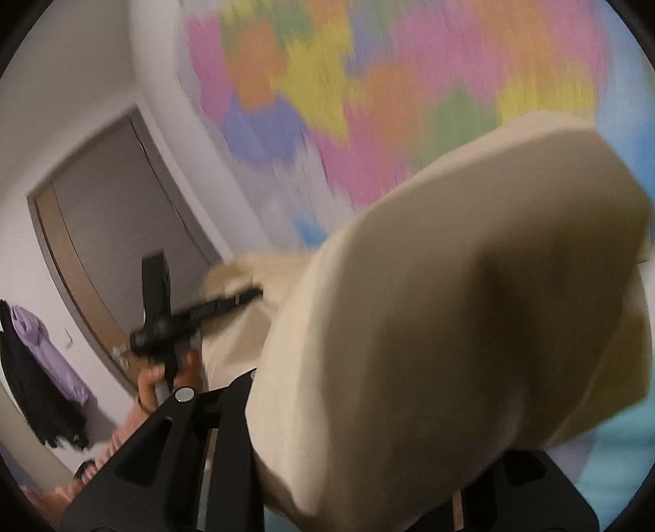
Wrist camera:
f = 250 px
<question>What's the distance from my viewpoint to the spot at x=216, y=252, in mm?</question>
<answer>about 1217 mm</answer>
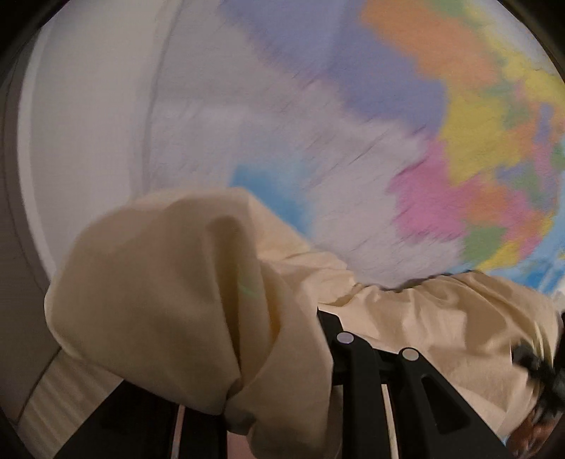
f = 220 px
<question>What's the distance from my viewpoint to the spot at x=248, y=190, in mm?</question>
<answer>about 246 mm</answer>
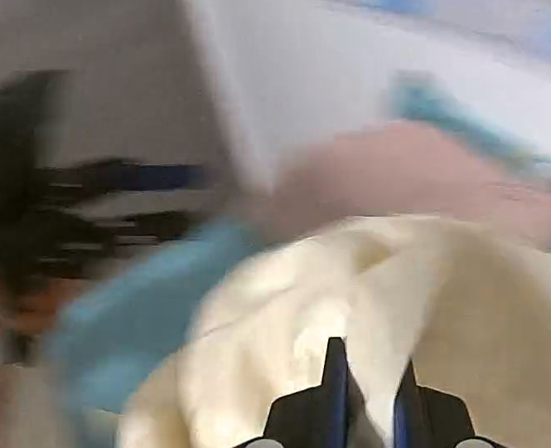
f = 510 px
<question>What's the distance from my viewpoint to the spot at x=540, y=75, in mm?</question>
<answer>about 426 mm</answer>
